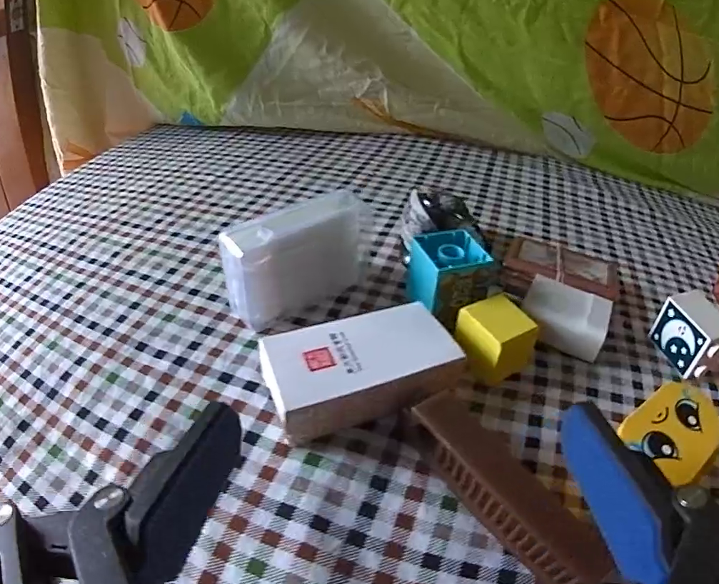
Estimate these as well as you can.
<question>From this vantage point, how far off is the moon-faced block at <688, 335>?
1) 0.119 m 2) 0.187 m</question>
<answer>2)</answer>
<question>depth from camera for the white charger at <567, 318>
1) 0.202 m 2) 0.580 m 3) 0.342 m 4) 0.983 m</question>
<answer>1)</answer>
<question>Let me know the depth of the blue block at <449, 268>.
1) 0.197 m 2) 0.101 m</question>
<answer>1)</answer>
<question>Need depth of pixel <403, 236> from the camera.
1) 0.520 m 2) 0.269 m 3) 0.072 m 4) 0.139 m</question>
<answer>2)</answer>
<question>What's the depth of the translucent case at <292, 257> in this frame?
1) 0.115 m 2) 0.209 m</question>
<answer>2)</answer>
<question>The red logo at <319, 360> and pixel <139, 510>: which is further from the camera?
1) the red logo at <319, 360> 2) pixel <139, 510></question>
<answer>1)</answer>
